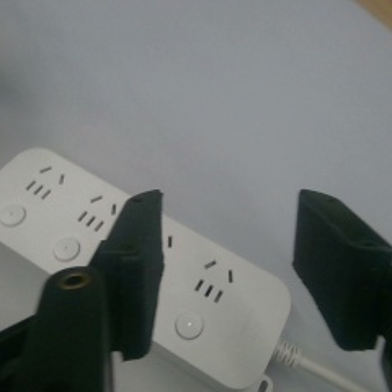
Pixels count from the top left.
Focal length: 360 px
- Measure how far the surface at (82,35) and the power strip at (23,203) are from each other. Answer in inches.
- 8.5in
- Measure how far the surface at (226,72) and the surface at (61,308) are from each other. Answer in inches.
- 12.7in
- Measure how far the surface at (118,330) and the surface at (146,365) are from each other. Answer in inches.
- 6.1in
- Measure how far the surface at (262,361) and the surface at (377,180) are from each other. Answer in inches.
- 7.4in
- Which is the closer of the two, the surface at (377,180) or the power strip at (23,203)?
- the power strip at (23,203)
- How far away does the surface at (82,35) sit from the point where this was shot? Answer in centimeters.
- 35.7cm
